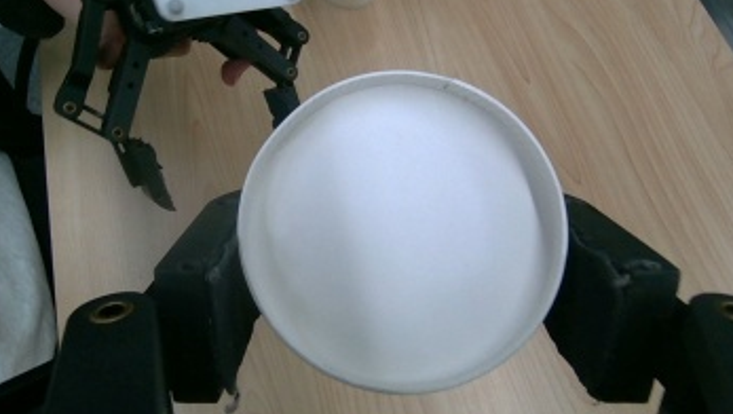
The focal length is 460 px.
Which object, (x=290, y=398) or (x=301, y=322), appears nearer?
(x=301, y=322)

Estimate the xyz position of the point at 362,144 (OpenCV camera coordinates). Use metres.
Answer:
(-0.001, -0.011, 0.081)

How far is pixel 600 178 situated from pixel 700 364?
34.5cm

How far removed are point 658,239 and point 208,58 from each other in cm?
40.0

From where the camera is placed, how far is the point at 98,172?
0.366 metres

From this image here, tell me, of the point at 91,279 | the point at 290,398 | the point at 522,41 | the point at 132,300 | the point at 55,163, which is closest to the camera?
the point at 132,300

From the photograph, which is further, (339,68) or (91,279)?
(339,68)

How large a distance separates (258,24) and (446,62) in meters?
0.198

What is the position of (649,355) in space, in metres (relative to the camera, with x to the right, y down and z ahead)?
(0.045, 0.023, 0.073)

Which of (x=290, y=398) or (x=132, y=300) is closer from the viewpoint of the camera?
(x=132, y=300)

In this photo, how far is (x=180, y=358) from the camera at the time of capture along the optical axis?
71 mm

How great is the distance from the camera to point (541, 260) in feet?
0.256

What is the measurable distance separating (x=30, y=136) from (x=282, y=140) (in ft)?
1.498

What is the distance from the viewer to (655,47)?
0.412m

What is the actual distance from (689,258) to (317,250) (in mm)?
376

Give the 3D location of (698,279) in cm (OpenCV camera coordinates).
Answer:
(24.9, 5.5, 34.9)

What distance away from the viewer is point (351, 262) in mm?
78

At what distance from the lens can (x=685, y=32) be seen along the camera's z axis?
0.417 meters

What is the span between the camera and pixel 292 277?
78mm

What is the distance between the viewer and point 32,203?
0.394 metres

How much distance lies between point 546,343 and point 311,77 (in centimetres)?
28.2

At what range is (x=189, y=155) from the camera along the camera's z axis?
372 millimetres

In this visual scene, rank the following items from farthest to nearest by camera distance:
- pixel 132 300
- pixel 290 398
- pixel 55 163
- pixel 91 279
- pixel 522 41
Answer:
pixel 522 41, pixel 55 163, pixel 91 279, pixel 290 398, pixel 132 300
